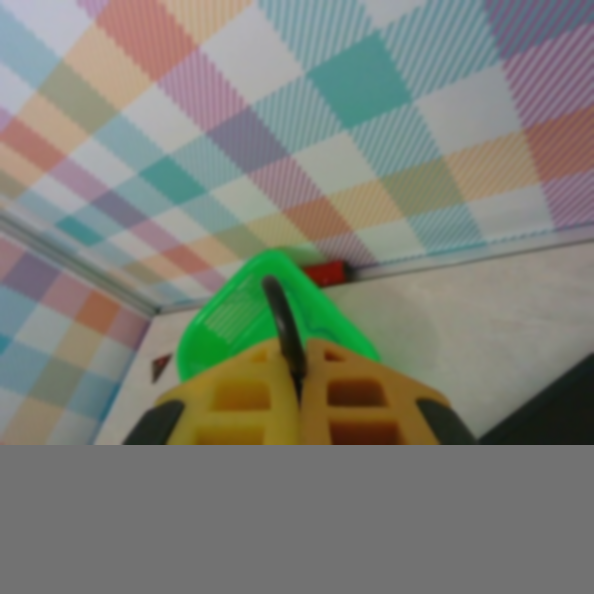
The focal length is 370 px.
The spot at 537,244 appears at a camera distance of 19.4 in.
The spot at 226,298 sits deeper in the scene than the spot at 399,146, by 9.0 in.
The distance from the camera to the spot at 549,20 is 12.5 in.
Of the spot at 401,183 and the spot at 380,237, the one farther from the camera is the spot at 380,237.
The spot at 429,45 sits 13.9 in from the camera.
